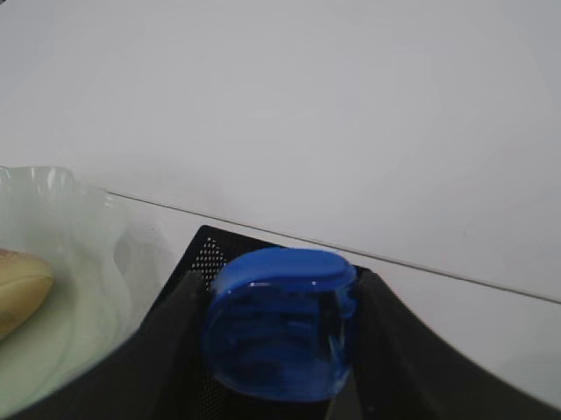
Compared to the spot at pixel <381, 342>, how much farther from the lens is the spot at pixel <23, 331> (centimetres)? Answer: 20.2
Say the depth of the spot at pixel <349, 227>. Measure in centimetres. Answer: 29.0
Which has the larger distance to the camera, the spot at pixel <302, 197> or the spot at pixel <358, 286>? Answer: spot at pixel <302, 197>
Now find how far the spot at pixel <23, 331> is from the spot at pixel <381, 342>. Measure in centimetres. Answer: 28.4
